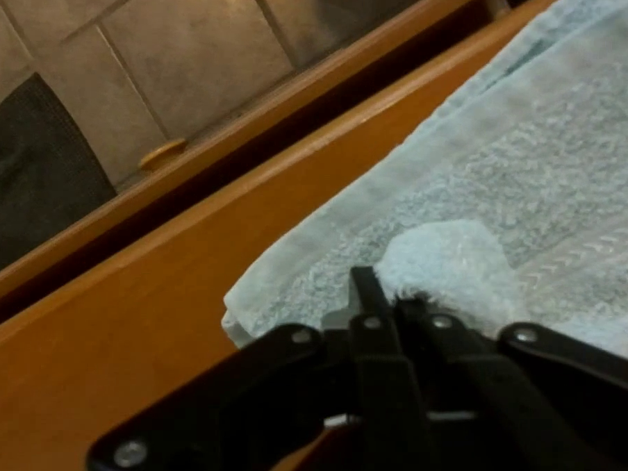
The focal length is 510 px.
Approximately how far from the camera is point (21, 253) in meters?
1.230

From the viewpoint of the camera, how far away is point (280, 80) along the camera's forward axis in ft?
3.662

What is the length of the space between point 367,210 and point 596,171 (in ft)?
0.244

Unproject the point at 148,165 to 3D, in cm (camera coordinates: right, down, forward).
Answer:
(-13.4, -5.7, 40.7)

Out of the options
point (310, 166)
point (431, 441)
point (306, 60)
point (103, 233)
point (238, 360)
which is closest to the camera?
point (431, 441)

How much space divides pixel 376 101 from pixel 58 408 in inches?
7.92

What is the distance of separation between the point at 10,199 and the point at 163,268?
1216 mm

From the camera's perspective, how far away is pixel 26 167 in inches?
47.58

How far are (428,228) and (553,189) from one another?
4.2 centimetres

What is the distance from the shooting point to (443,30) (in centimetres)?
33.0

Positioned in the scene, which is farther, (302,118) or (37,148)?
(37,148)

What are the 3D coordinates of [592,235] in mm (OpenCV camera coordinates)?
(93, 0, 176)

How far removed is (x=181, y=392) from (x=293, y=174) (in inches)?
4.99

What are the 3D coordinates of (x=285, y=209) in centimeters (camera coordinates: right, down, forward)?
(-1.2, -1.1, 21.3)

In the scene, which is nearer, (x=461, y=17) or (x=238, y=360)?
(x=238, y=360)

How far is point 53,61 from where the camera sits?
1170 mm

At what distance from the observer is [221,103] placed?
1.137m

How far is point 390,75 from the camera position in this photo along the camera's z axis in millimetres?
336

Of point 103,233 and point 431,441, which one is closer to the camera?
point 431,441

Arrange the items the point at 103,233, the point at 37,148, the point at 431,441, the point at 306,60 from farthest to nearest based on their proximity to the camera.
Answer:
the point at 37,148
the point at 306,60
the point at 103,233
the point at 431,441

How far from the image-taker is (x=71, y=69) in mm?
1169

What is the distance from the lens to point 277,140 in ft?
1.124

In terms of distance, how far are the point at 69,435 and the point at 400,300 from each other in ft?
0.596
